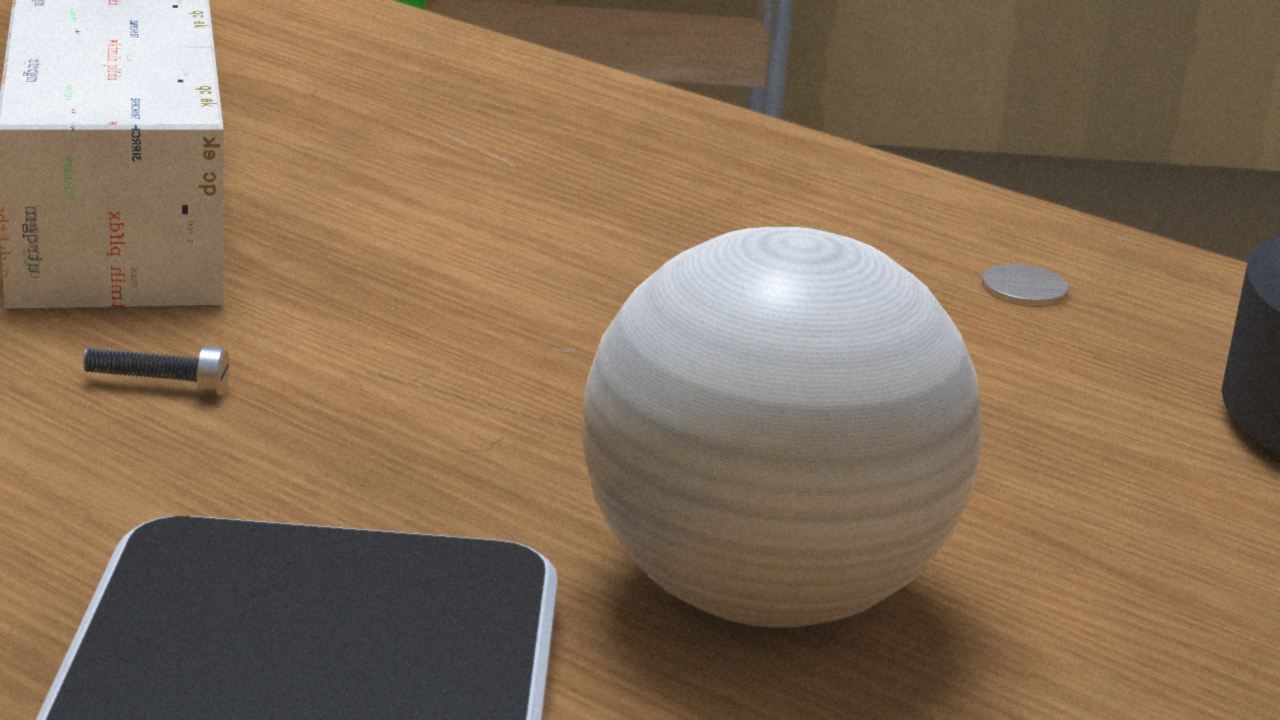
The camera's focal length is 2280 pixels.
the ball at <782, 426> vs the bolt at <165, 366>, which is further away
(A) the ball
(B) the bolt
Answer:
(B)
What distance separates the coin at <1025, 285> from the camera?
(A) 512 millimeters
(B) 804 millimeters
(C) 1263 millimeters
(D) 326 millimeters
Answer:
(A)
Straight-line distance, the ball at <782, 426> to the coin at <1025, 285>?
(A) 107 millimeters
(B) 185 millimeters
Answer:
(B)
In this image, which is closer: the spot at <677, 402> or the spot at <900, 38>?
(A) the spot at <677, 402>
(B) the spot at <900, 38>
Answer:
(A)
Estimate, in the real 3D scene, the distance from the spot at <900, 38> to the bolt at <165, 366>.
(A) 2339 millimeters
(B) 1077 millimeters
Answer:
(A)
